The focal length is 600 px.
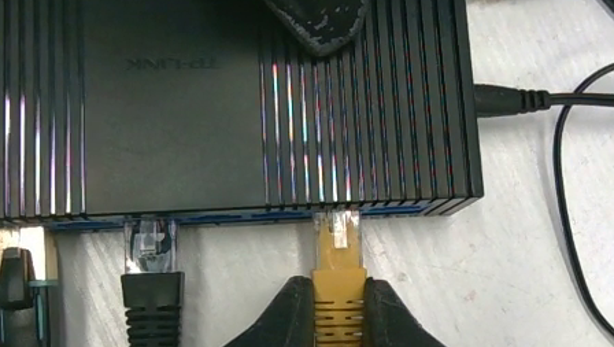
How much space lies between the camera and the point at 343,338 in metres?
0.135

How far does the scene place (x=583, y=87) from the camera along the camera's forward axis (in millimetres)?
171

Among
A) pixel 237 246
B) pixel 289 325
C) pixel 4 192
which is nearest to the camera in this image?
pixel 289 325

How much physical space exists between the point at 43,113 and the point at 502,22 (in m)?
0.126

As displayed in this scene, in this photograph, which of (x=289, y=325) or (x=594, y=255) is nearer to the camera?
(x=289, y=325)

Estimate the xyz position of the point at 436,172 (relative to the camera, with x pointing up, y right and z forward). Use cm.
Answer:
(0.0, 3.0, 13.8)

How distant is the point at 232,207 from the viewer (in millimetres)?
134

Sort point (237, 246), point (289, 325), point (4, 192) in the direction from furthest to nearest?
point (237, 246), point (4, 192), point (289, 325)

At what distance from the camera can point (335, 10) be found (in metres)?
0.129

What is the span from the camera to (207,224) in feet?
0.499

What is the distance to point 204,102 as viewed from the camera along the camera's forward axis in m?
0.137

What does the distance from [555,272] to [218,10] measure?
4.43 inches

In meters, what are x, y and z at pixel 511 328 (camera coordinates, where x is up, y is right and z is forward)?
(-0.042, 0.056, 0.157)

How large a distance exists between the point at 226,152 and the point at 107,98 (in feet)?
0.093

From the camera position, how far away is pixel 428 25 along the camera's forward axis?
0.145m

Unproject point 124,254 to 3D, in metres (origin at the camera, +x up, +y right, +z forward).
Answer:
(-0.021, -0.046, 0.153)

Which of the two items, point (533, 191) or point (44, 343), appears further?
point (533, 191)

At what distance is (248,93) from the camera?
0.455ft

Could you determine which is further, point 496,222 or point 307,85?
point 496,222

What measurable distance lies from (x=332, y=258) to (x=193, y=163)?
3.8 centimetres

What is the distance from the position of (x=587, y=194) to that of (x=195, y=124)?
0.111 metres

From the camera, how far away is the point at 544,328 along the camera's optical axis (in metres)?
0.157
